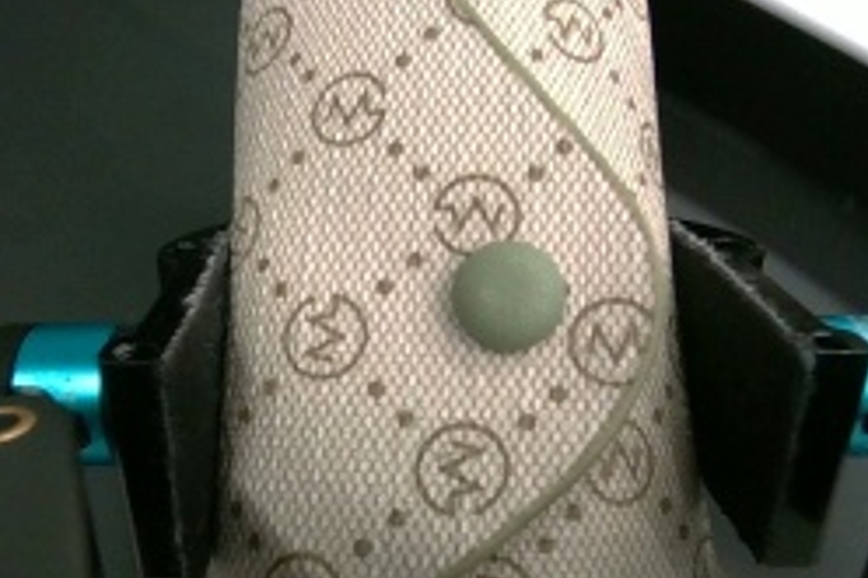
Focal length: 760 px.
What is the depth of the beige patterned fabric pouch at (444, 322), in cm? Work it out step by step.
True size ≈ 4.8 cm
Edges: (229, 322), (673, 322)
Size in the image = 673 - 229 = 444 px
Depth = focal length × true size / size in the image = 760 × 4.8 / 444 = 8.2 cm
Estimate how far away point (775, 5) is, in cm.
13.1
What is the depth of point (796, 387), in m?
0.07
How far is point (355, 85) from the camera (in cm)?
8.6
